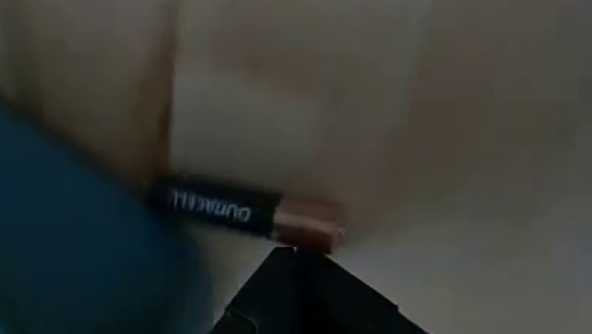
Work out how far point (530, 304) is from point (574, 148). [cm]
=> Around 3.4 cm.
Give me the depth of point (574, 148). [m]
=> Around 0.086 m.
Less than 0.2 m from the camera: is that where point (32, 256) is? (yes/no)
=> Yes.
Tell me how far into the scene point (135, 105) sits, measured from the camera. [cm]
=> Around 10.9 cm.
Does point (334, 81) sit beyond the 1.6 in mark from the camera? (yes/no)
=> Yes.
